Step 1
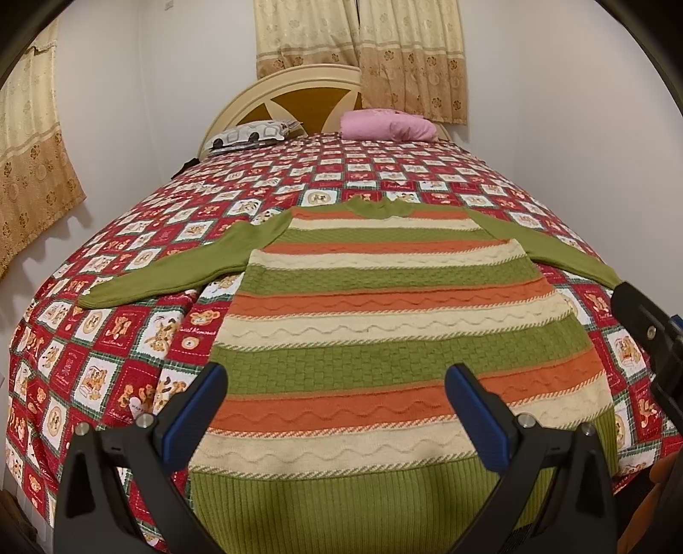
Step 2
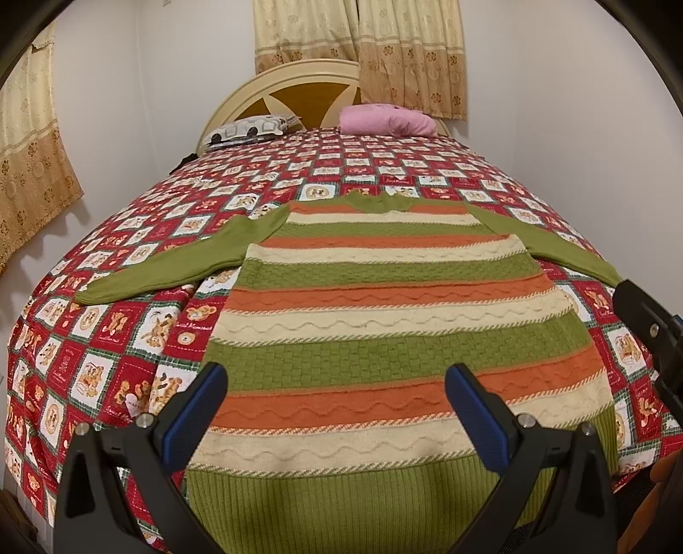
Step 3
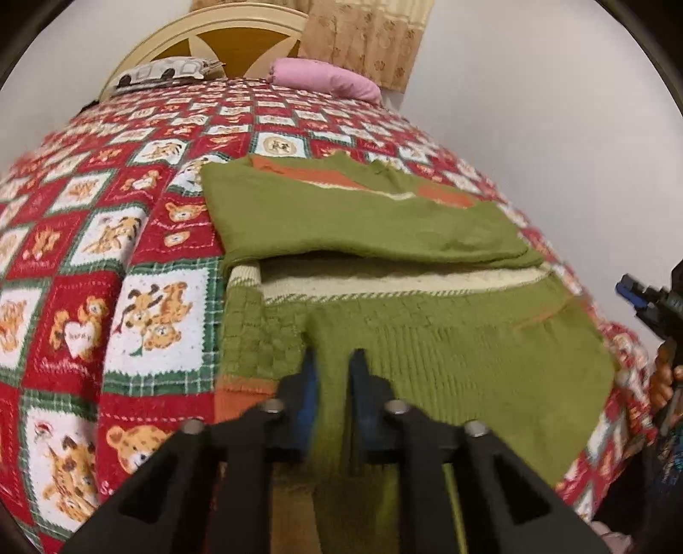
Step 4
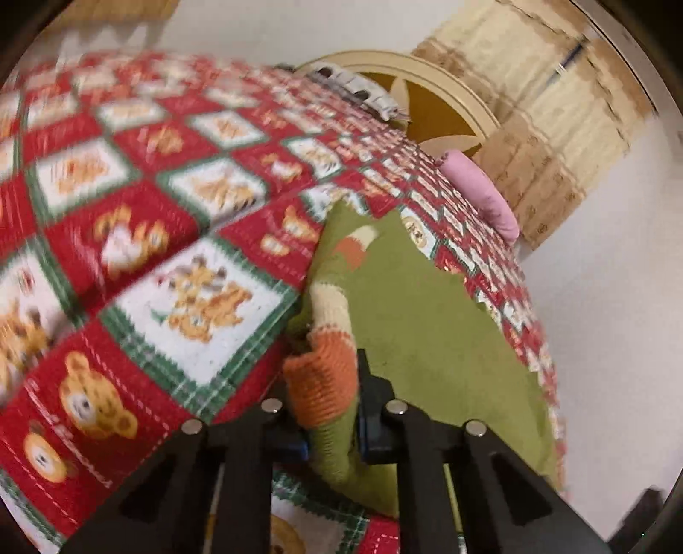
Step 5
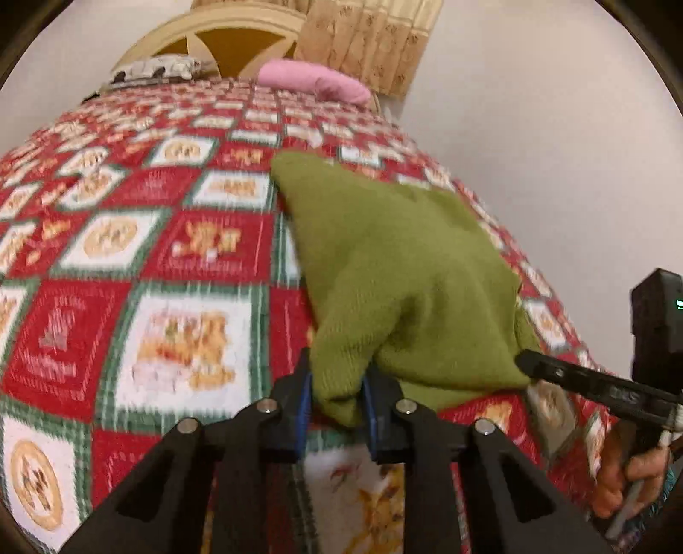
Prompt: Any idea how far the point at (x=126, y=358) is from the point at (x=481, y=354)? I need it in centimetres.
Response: 20.7

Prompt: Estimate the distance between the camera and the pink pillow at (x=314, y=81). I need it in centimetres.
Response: 85.2

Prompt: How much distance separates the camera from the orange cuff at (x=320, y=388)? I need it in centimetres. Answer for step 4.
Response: 7.1

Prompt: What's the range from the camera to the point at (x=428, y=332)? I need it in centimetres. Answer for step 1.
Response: 23.7

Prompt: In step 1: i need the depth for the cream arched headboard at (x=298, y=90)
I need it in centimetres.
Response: 138.9

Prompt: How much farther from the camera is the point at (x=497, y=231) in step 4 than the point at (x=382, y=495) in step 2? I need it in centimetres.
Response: 90.8

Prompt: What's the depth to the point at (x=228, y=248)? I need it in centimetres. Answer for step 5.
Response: 18.0

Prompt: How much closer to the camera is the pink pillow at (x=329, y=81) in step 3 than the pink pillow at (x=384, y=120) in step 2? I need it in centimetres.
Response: 23.0

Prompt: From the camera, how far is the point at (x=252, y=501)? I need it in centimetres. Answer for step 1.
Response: 13.8

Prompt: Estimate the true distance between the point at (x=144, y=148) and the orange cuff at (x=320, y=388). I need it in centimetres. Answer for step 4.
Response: 23.9

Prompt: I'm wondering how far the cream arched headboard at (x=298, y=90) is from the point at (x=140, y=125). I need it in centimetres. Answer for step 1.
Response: 134.8

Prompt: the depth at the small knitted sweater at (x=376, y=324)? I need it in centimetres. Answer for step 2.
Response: 24.4

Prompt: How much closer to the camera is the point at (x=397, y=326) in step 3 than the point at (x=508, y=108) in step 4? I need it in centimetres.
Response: 88.3

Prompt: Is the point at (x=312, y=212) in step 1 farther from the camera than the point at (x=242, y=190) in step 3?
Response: yes

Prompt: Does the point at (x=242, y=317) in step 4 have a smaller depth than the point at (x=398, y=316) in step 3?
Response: yes

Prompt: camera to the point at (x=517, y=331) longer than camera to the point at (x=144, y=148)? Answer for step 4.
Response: yes

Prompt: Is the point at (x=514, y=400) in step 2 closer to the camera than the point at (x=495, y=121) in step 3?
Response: yes

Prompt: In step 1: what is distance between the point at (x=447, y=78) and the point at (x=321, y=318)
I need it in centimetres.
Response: 194.5

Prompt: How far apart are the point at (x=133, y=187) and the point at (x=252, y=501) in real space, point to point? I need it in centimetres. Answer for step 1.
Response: 226.3

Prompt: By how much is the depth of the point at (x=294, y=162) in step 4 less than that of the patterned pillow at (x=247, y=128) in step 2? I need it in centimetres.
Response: 102.0

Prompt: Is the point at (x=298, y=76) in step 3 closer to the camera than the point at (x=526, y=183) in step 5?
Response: yes

